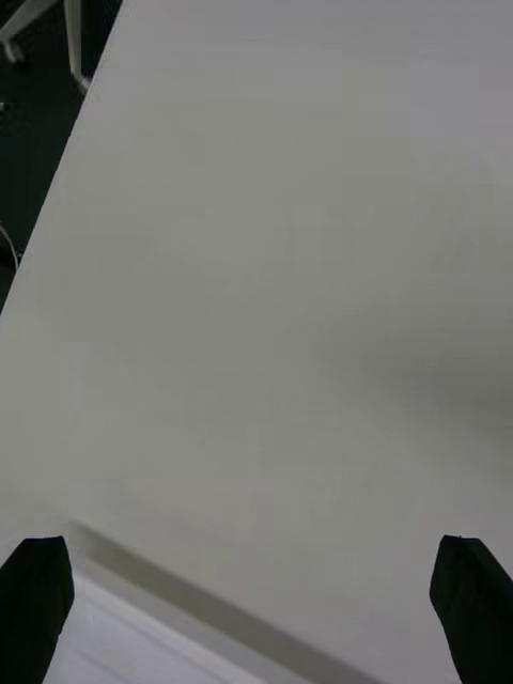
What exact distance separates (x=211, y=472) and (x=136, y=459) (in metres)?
0.071

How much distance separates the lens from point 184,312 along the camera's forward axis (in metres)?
0.387

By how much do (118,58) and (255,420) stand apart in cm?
43.3

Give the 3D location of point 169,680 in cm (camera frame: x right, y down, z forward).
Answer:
(-6.6, 26.1, 32.0)

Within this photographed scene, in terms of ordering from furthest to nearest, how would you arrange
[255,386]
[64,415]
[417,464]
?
[64,415] > [255,386] > [417,464]

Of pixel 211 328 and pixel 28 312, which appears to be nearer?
pixel 211 328

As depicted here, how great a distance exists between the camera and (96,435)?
1.264 ft

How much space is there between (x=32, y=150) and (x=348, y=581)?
5.668 ft

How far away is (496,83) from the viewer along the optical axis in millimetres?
353

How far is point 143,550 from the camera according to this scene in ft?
1.161

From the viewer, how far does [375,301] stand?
0.344m

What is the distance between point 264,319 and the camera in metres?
0.366

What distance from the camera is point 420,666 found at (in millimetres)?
289

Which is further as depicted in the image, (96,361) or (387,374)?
(96,361)

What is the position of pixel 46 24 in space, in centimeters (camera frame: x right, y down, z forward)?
(-79.4, -122.0, 158.5)

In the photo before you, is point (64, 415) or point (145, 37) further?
point (145, 37)

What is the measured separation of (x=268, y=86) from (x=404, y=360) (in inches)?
11.74

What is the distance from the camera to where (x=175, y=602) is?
34.0 cm

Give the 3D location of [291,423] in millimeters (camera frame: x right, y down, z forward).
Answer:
(30, 67, 343)

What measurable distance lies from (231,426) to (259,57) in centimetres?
36.7

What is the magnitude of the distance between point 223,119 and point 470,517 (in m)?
0.413

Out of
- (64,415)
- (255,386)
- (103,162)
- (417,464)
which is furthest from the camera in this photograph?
(103,162)

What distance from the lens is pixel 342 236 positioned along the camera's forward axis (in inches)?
14.24
